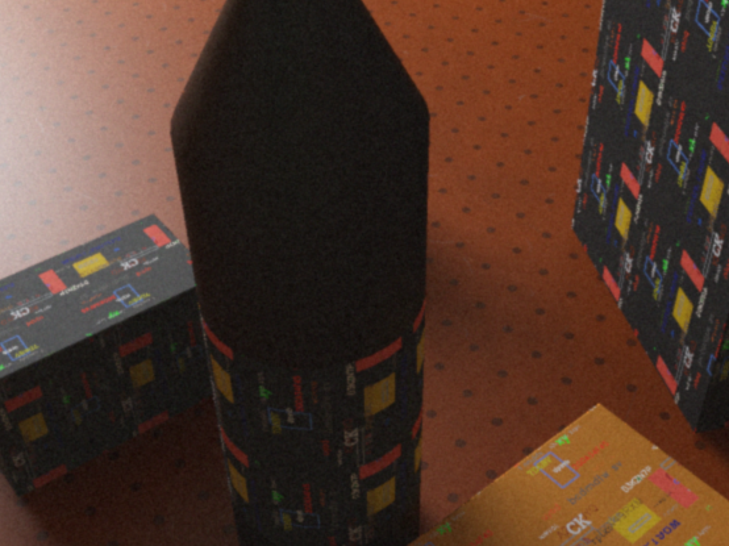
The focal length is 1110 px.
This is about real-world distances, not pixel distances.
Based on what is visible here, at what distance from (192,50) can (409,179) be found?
0.536 metres

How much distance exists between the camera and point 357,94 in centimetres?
34.5

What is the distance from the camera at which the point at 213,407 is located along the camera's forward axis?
0.591m

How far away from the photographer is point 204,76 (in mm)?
354

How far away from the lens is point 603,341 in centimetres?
62.2

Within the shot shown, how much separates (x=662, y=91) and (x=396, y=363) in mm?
219

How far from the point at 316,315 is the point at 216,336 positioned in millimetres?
49

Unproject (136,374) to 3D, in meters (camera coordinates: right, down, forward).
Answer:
(-0.113, 0.050, 0.552)

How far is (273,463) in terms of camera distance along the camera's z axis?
440mm

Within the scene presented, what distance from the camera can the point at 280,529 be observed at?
1.540 ft

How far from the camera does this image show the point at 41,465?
1.791 feet

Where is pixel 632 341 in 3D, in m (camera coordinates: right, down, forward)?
(0.151, 0.038, 0.621)

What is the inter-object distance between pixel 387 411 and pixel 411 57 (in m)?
0.475

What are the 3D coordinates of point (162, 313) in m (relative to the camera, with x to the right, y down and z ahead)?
(-0.098, 0.020, 0.540)

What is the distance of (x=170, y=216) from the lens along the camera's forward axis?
0.712m

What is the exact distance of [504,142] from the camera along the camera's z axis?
765 millimetres
